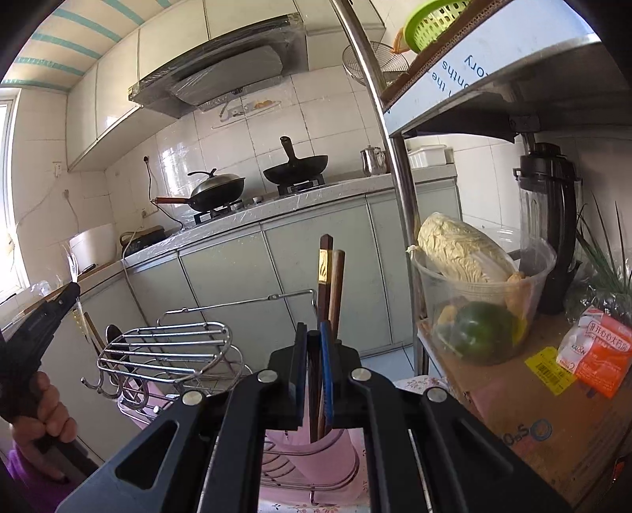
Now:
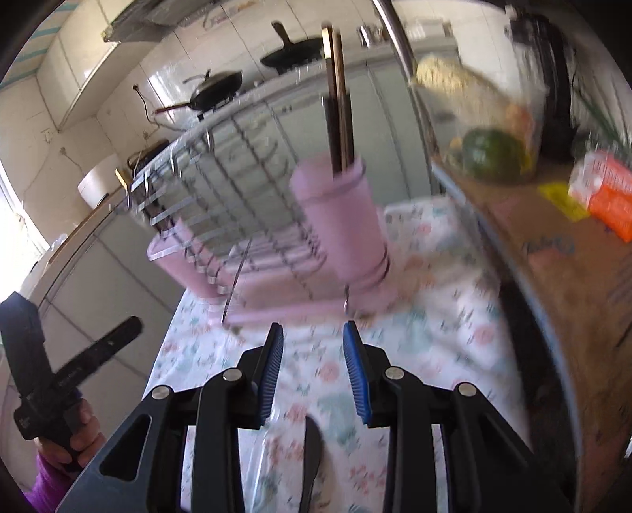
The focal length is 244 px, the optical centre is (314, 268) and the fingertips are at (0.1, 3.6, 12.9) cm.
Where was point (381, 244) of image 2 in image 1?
[353, 456]
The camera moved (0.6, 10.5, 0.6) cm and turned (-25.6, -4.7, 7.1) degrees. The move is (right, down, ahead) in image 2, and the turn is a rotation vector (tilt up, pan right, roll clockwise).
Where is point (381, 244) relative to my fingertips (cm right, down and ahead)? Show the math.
In image 1: (353, 456)
Lens distortion: too large to triangulate
Estimated depth ≈ 22.2 cm
Right of the camera ≈ 6.3 cm
Down from the camera ≈ -2.3 cm
Offset = (right, down, depth) - fingertips = (6.3, -2.3, 22.2) - (0.1, 3.6, 12.9) = (6.2, -5.9, 9.3) cm
Would closing now pinch that exact spot? no
